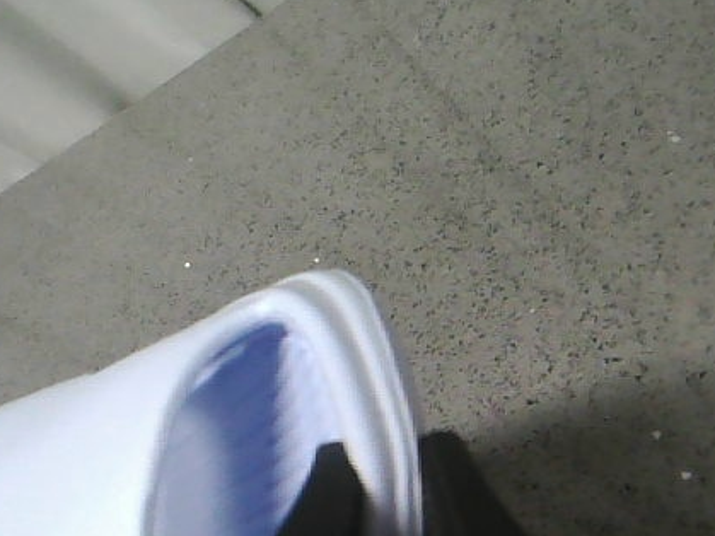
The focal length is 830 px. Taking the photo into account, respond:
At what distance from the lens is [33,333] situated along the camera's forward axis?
66.1 centimetres

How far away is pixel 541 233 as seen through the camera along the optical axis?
36.7 centimetres

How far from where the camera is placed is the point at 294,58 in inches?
23.56

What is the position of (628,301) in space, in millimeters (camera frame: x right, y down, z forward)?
(105, 13, 320)

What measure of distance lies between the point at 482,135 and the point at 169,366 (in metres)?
0.30

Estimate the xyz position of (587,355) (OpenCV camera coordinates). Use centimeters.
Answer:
(8.9, 3.4, 32.1)

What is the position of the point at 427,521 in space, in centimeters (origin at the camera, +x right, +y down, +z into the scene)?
(0.8, 2.8, 9.1)

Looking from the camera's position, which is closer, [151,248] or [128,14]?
[151,248]

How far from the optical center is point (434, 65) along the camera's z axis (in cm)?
48.4

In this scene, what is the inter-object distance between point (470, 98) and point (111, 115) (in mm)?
435

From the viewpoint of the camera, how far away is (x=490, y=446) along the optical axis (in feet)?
1.08

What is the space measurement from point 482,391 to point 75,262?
434 millimetres

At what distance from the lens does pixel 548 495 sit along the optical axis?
0.993 feet

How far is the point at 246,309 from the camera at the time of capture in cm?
14.4

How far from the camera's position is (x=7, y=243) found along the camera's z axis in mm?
791

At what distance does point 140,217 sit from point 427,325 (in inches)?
12.83

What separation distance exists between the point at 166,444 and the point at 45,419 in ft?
0.13

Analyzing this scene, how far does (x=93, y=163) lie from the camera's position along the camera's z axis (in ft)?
2.47

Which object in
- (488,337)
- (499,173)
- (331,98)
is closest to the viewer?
(488,337)

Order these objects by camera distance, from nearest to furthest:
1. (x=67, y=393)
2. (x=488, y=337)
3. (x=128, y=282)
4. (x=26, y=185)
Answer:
(x=67, y=393) < (x=488, y=337) < (x=128, y=282) < (x=26, y=185)

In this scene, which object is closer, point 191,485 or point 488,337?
point 191,485

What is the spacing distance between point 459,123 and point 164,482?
1.069 ft

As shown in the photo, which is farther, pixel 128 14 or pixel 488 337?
pixel 128 14
